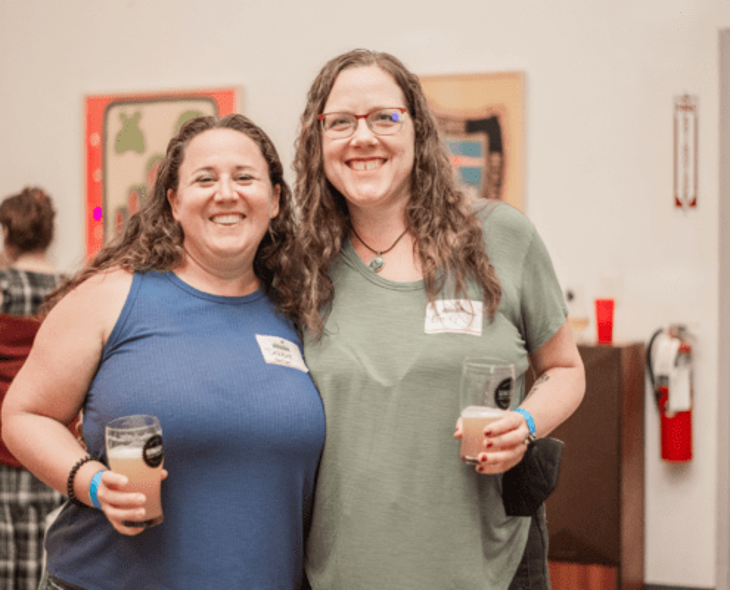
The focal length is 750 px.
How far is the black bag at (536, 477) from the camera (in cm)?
149.9
